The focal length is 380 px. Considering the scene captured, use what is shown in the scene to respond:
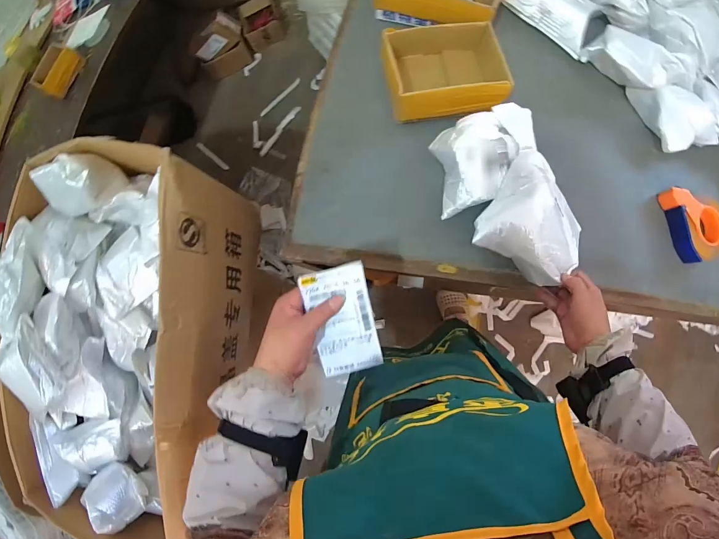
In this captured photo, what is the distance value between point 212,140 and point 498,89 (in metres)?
1.319

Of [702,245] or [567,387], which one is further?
[702,245]

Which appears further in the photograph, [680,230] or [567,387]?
[680,230]

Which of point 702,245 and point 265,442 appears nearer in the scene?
point 265,442

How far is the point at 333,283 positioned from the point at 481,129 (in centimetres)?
31.1

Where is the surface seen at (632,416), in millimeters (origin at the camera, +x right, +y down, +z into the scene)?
(300, 166, 323)

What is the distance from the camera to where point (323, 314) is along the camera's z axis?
433mm

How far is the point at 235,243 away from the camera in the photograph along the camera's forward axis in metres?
0.662

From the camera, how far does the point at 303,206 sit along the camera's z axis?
2.076 ft

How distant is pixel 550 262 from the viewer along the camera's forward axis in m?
0.467

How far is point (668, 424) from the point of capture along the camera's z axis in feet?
0.934

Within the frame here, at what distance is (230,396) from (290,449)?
94 millimetres

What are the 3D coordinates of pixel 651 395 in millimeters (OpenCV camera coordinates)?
(323, 142, 318)

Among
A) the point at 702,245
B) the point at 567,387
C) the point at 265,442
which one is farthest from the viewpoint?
the point at 702,245

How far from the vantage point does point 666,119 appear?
1.601 feet

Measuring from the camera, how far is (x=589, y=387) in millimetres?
403

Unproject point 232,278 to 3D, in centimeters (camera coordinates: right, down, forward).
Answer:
(-22.5, 1.3, 64.7)

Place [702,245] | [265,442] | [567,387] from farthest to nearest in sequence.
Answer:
1. [702,245]
2. [567,387]
3. [265,442]

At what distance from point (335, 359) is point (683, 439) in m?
0.428

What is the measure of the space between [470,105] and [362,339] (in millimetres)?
433

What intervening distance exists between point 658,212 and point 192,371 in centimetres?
84.6

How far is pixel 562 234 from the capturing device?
0.465m

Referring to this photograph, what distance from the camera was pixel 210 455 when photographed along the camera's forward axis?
1.092ft
